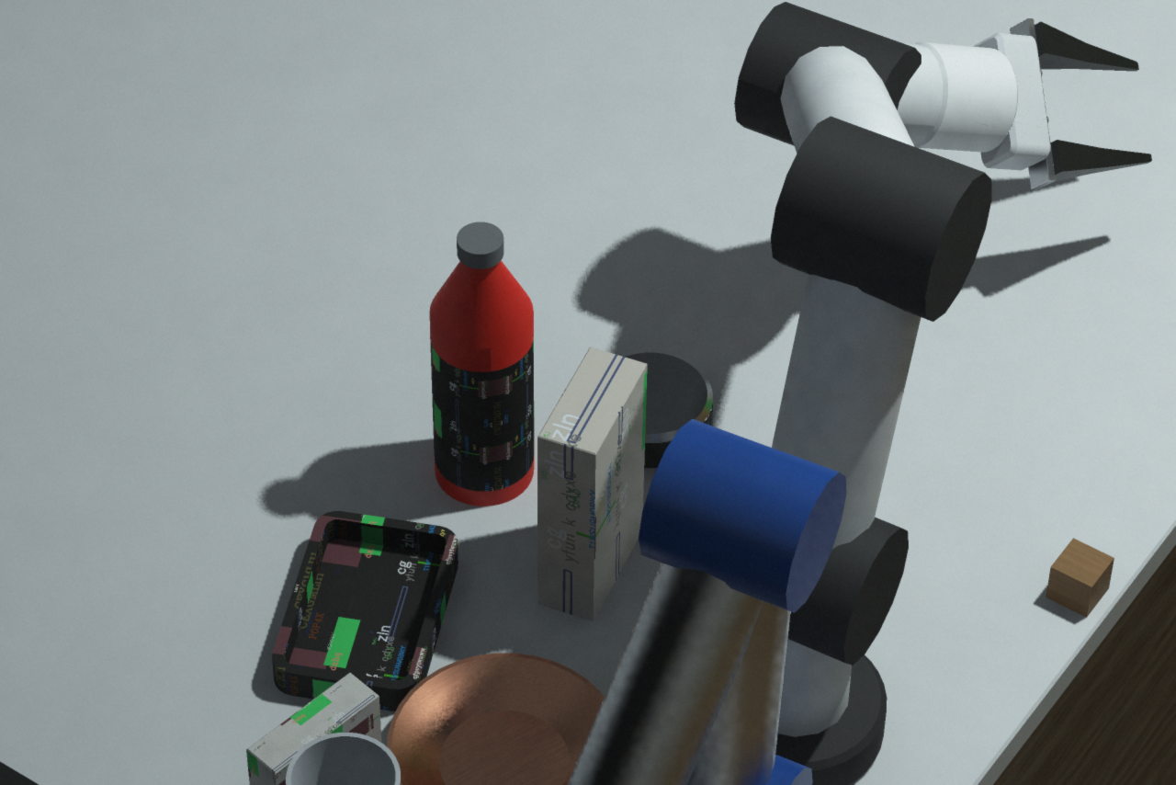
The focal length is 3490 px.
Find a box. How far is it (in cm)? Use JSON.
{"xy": [591, 483], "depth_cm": 219.0}
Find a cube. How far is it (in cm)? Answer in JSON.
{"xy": [1079, 577], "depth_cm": 227.6}
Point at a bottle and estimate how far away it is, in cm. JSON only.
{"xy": [482, 375], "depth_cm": 226.4}
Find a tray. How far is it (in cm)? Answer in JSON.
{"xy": [366, 606], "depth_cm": 229.0}
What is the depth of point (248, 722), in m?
2.23
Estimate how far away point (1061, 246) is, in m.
2.54
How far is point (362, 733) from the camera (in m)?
2.16
